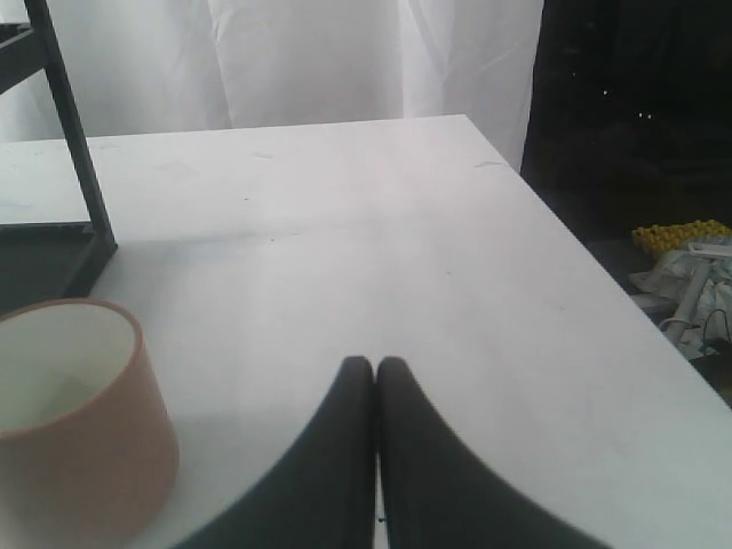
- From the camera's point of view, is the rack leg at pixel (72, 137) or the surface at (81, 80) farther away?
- the surface at (81, 80)
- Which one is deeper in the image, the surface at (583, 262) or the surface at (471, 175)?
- the surface at (471, 175)
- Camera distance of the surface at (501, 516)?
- 6.6 cm
